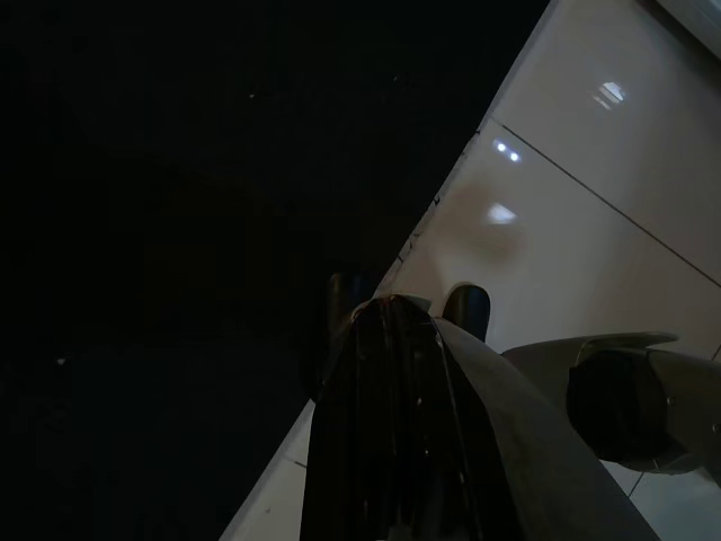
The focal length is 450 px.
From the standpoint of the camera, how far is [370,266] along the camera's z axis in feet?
2.086

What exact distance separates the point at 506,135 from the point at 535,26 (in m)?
0.161

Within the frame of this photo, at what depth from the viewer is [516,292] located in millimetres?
728

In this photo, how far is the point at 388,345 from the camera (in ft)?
0.270

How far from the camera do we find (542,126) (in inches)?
28.26

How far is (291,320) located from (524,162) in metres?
0.438

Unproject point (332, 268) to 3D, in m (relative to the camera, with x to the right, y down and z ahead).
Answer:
(-0.038, -0.004, 0.619)

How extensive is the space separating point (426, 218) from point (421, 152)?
9.7cm

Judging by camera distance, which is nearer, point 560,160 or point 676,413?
point 676,413

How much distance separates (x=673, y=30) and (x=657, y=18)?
0.039m

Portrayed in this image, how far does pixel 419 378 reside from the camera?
0.249 ft

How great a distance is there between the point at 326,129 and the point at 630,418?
47.5cm

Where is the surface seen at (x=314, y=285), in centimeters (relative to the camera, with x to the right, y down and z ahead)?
(-6.2, 1.9, 61.5)

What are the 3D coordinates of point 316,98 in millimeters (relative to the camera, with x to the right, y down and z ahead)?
(-59, -227, 592)

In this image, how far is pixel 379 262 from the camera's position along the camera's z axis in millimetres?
639

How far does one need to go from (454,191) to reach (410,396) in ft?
2.100

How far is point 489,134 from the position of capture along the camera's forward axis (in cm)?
69.4

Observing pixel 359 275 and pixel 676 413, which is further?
pixel 359 275

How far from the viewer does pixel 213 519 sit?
617mm

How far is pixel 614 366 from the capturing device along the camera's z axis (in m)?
0.319
